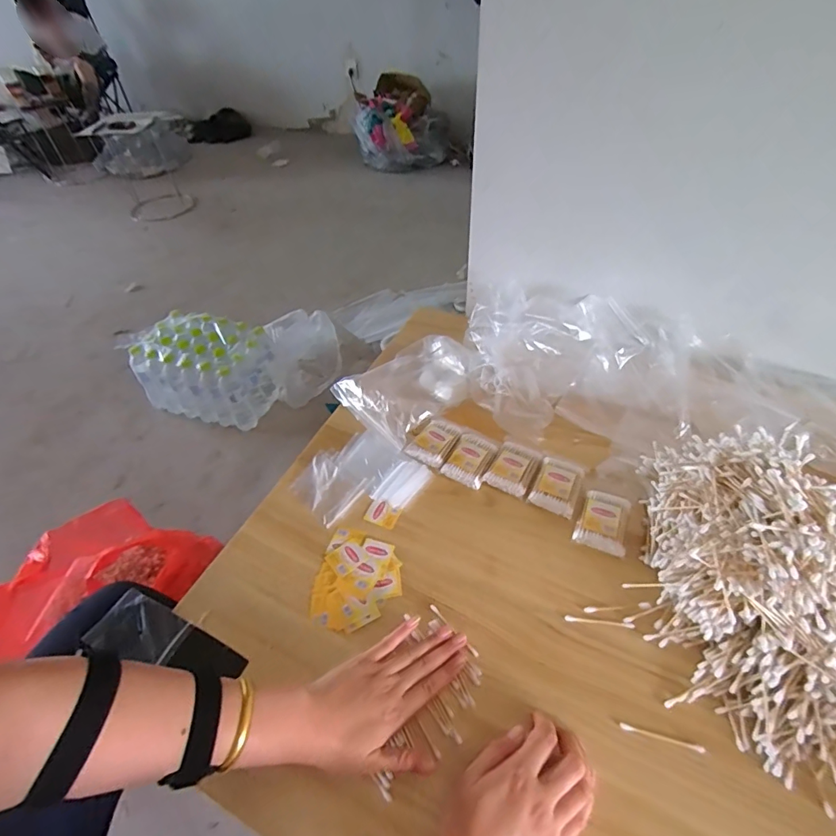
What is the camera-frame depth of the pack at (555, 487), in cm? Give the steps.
Edges: (568, 461), (548, 511)
Real size across the view ≈ 7.1 cm
Size in pixels = √((568 - 548)² + (511 - 461)²) = 54 px
Focal length ≈ 450 px
Distance from the camera = focal length · real size / size in pixels = 450 · 7.1 / 54 = 59.2 cm
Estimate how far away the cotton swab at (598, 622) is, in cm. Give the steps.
Edges: (563, 618), (632, 626)
Real size across the view ≈ 7.6 cm
Size in pixels = √((632 - 563)² + (626 - 618)²) = 69 px
Distance from the camera = focal length · real size / size in pixels = 450 · 7.6 / 69 = 49.6 cm
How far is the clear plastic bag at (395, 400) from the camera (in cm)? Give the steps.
Edges: (361, 423), (461, 344)
Real size across the view ≈ 20.7 cm
Size in pixels = √((461 - 361)² + (423 - 344)²) = 127 px
Distance from the camera = focal length · real size / size in pixels = 450 · 20.7 / 127 = 73.3 cm
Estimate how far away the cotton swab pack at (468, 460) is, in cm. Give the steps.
Edges: (480, 435), (458, 482)
Real size across the view ≈ 7.4 cm
Size in pixels = √((480 - 458)² + (482 - 435)²) = 52 px
Distance from the camera = focal length · real size / size in pixels = 450 · 7.4 / 52 = 64.0 cm
